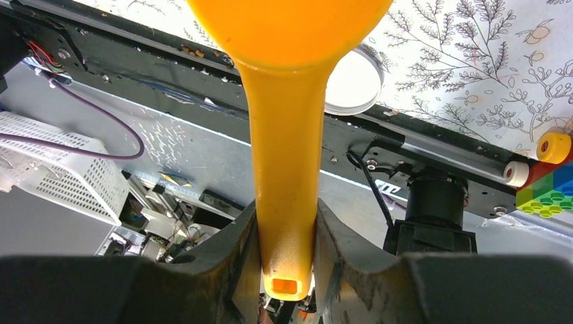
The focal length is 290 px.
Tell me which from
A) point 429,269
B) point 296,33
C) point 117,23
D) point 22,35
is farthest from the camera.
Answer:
point 22,35

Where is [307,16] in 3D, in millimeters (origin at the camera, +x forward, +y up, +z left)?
(69, 36, -4)

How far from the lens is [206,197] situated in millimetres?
715

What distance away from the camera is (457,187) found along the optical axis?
0.341 m

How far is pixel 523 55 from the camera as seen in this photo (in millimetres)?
217

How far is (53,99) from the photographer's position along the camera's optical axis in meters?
0.565

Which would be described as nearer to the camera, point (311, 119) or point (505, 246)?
point (311, 119)

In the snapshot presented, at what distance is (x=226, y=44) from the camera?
72mm

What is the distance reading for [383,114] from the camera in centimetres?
33.6

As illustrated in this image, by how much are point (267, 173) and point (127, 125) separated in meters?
0.501

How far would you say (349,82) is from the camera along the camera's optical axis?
0.289m

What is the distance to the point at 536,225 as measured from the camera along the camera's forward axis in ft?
1.263

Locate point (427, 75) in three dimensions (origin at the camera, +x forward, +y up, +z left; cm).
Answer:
(25.7, 8.0, -12.2)

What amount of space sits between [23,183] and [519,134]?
3.585 ft

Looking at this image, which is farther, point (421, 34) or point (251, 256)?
point (421, 34)

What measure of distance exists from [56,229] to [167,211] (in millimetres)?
1440

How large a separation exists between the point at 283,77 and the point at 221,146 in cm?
42.9
